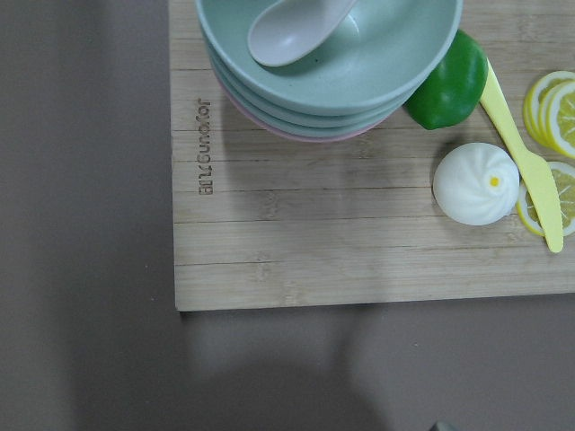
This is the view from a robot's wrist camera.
**So how far away from us is the wooden board at pixel (358, 243) in this picture? Measure in cm.**
31.0 centimetres

**Please tell me whether point (404, 270) or point (400, 39) is farther from the camera.**
point (404, 270)

**What's the camera's distance to point (545, 212)? Measure in cm.**
31.4 centimetres

**So is point (369, 46) further from the camera than 20 centimetres, would you say?**
yes

**How much distance lies between point (400, 39) and the wooden board at pixel (358, 243), point to point? Measure in cm.**
14.2 centimetres

**Give me the depth of point (424, 334). Measure in cm.**
32.7 centimetres

**Looking at this photo, what's the depth of point (282, 381)? Measure in cm.**
31.9 centimetres

